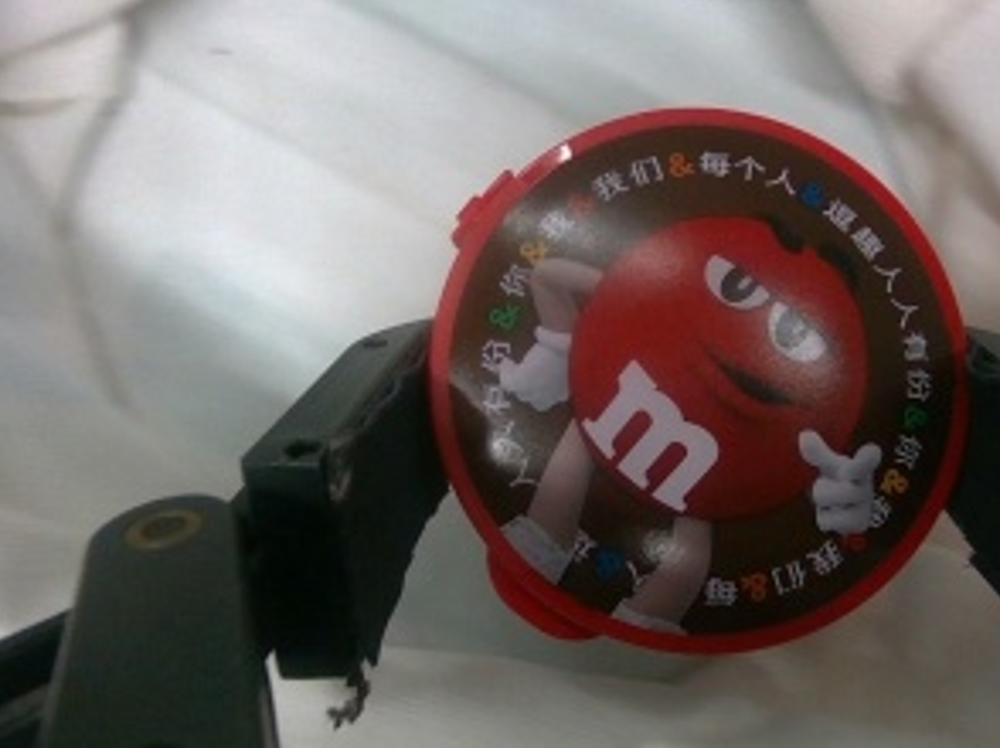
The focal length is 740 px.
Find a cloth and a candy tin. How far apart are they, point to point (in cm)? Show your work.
Cloth: at (198, 188), depth ≈ 15.7 cm
Candy tin: at (698, 379), depth ≈ 8.8 cm
Gap across the image ≈ 10.5 cm
Depth gap = 15.7 - 8.8 = 6.9 cm
Distance = sqrt(gap across the image^2 + depth gap^2) = sqrt(10.5^2 + 6.9^2) = 12.6 cm
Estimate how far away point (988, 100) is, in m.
0.124
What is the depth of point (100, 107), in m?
0.153
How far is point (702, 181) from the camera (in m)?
0.088
